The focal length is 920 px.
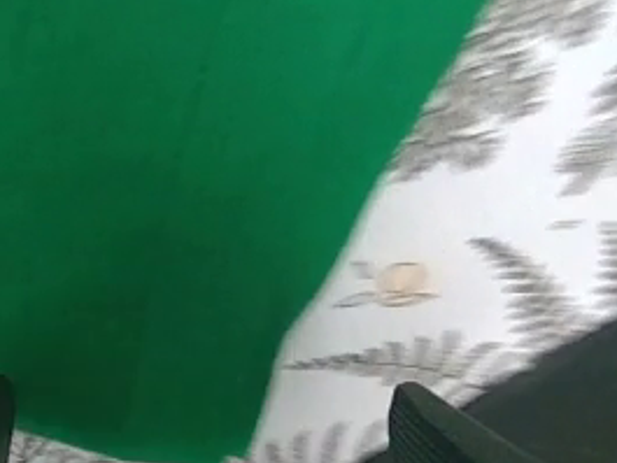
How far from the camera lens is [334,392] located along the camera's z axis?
0.187 metres

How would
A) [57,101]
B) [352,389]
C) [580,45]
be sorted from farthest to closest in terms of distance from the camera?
[352,389] → [580,45] → [57,101]

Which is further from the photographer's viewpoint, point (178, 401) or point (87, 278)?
point (178, 401)

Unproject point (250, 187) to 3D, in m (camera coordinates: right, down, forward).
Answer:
(-0.010, -0.007, 0.155)

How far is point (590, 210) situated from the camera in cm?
18.2

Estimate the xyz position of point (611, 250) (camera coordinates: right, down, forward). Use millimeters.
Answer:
(59, 4, 189)

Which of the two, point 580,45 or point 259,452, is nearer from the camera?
point 580,45

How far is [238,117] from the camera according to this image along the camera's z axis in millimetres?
148

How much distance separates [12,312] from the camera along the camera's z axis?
6.00 inches

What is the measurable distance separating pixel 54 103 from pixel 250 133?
0.105ft

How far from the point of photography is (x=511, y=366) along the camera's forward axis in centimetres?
19.7

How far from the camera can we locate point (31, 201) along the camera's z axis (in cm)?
14.3

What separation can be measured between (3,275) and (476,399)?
0.105 m

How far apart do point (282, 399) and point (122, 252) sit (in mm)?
50

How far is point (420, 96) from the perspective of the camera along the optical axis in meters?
0.157

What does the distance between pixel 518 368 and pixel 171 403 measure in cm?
7.5

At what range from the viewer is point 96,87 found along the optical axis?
137 millimetres

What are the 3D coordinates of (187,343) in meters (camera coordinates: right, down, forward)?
(-0.023, 0.021, 0.167)

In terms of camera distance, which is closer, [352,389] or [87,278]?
[87,278]

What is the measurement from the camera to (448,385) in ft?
0.639

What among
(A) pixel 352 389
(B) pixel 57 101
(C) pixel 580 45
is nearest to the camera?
(B) pixel 57 101

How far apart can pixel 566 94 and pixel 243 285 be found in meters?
0.066
